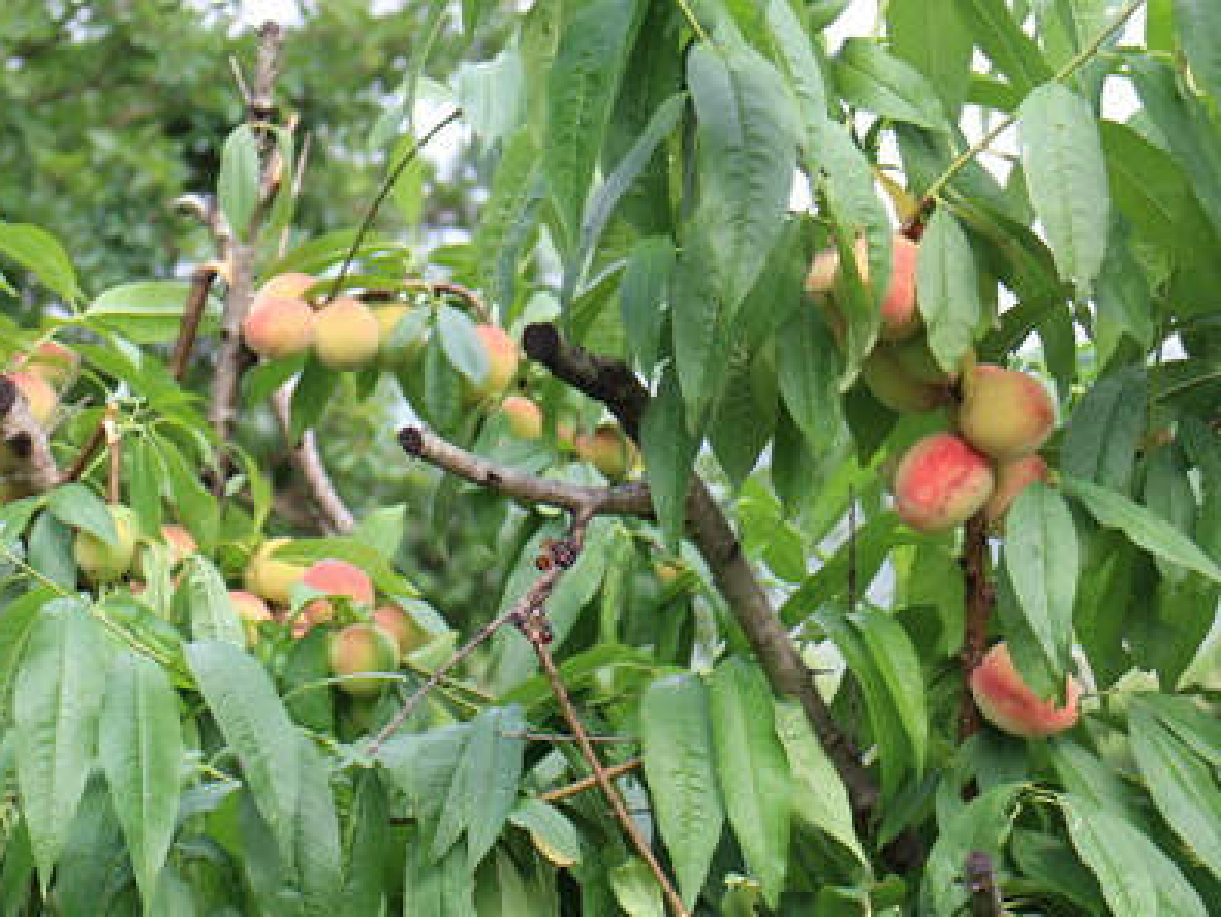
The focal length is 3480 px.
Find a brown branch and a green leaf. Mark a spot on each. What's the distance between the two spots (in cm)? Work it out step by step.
Brown branch: pixel (717, 559), depth ≈ 178.4 cm
Green leaf: pixel (57, 723), depth ≈ 159.5 cm
Offset in the image plane ≈ 33.5 cm
Depth offset = 178.4 - 159.5 = 18.9 cm
Distance = sqrt(offset in the image plane^2 + depth offset^2) = sqrt(33.5^2 + 18.9^2) = 38.5 cm
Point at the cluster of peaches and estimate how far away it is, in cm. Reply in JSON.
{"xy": [956, 453], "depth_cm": 172.5}
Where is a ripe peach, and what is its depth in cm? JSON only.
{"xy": [1018, 698], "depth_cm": 175.6}
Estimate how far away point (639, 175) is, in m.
1.590
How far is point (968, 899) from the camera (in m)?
1.706
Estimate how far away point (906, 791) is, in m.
1.820
